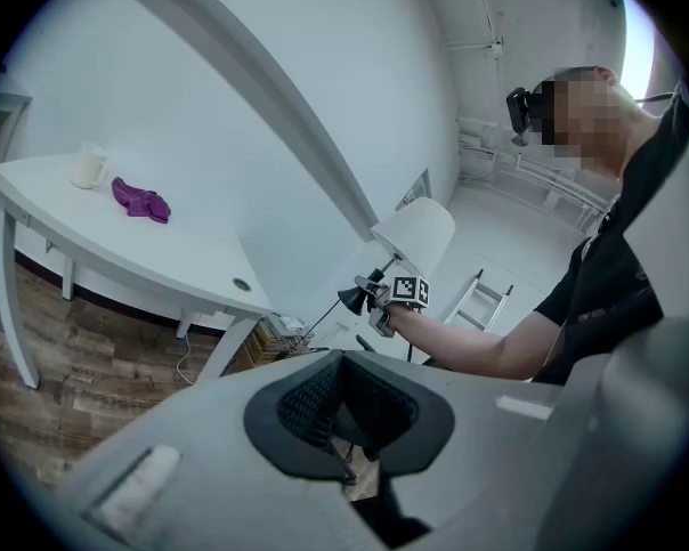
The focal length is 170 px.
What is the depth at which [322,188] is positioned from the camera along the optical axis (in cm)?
100.5

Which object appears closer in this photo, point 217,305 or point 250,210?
point 217,305

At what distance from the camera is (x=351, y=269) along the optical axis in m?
1.675

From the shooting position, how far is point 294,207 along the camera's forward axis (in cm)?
95.9

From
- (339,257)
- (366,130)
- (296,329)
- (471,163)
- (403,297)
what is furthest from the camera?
(471,163)

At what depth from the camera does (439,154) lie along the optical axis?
4.526 feet

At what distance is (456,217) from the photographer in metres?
1.969

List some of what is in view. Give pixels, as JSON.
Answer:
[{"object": "thin dark cord", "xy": [315, 322]}]

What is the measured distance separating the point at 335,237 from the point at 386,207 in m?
0.465

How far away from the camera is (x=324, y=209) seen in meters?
1.107

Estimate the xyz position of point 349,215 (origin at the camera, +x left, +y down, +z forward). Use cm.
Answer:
(-4.1, -46.5, 127.9)

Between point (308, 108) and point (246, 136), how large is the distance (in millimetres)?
312

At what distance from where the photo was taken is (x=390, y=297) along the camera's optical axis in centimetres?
39.5

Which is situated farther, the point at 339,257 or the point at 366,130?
the point at 339,257

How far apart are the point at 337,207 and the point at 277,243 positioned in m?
0.483

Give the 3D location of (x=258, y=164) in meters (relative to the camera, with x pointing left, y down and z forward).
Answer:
(0.422, -0.543, 0.698)

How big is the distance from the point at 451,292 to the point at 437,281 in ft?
0.648

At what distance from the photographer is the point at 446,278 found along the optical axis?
1800 millimetres
